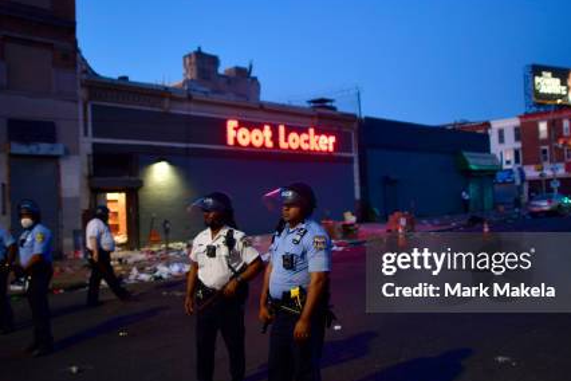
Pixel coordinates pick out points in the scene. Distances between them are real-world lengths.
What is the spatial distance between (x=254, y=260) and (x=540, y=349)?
12.3 ft

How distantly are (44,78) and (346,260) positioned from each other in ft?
38.6

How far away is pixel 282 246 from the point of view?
4.09 m

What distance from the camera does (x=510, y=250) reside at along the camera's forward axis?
28.2 feet

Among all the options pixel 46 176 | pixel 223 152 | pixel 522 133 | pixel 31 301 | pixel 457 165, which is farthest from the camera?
pixel 522 133

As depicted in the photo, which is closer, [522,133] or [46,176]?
[46,176]

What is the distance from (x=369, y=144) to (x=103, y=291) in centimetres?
2163

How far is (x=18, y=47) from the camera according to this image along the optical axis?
679 inches

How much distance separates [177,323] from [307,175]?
1915 centimetres

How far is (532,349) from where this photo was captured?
6166 millimetres

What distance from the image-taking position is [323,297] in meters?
3.96

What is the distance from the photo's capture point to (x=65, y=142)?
1810 cm

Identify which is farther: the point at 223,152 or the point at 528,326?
the point at 223,152

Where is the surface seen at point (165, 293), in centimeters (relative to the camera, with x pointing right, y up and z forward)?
(-255, -218, 1123)

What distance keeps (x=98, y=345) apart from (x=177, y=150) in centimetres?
1494

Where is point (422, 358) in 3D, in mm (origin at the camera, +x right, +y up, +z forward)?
(1562, -1910, 5973)

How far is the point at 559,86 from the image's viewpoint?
56.4m

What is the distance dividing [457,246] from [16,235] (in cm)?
1331

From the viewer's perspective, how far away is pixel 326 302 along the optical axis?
13.3ft

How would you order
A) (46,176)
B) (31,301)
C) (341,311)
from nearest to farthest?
(31,301), (341,311), (46,176)

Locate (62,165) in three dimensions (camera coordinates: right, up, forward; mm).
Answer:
(-7642, 855, 18041)

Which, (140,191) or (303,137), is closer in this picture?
(140,191)

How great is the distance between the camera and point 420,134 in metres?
34.7
